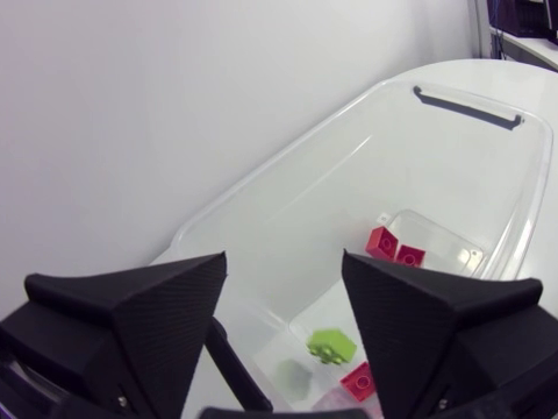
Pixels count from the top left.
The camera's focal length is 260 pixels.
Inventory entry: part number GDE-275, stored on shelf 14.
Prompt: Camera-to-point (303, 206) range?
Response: 23.6 cm.

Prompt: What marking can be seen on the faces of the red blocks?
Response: The red blocks have a round, ring-like shape on their faces.

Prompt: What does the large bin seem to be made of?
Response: Clear plastic

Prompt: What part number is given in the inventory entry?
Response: The part number is GDE-275.

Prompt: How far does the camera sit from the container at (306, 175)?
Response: 22.6 cm.

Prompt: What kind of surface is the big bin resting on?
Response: A white tabletop

